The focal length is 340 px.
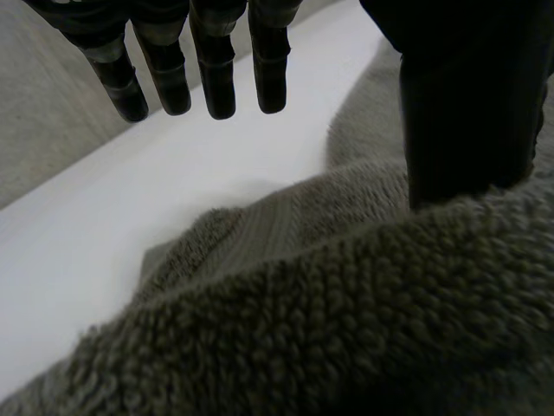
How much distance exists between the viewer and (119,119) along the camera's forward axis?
54.8 centimetres

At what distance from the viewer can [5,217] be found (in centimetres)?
41.9

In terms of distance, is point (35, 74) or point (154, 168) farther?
point (35, 74)

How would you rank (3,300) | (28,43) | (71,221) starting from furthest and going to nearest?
1. (28,43)
2. (71,221)
3. (3,300)

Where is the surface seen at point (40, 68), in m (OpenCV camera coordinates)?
(-0.329, -0.196, 0.466)

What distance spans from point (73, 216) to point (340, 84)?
0.946 ft

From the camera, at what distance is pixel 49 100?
0.479 m

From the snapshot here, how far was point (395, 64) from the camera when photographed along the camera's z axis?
0.293 m

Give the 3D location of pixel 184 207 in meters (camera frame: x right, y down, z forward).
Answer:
(-0.068, -0.002, 0.250)

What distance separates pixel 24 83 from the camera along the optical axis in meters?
0.456

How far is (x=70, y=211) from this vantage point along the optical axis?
342mm

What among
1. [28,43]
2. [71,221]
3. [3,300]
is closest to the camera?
[3,300]

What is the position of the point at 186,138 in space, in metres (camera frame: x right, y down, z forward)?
(-0.105, -0.083, 0.388)

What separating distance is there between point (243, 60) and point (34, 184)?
42.7cm

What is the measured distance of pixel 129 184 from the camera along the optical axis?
0.337 meters

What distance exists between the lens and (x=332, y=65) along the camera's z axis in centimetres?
38.9

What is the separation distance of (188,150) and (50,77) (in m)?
0.289

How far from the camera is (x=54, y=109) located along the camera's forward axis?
19.08 inches

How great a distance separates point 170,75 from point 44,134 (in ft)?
1.484

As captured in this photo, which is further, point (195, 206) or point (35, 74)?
point (35, 74)

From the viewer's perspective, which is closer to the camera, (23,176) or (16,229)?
(16,229)

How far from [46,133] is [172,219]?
37.1cm
